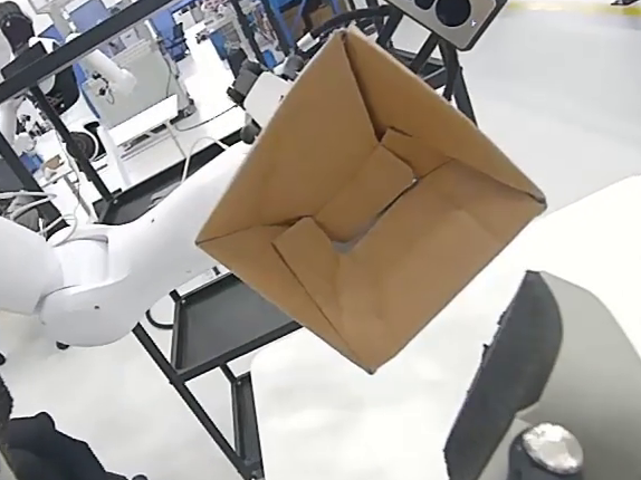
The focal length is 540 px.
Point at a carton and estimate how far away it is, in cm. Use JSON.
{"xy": [361, 201], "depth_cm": 19.8}
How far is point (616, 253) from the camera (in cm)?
61.4
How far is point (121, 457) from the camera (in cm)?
157.7
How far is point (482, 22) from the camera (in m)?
0.275
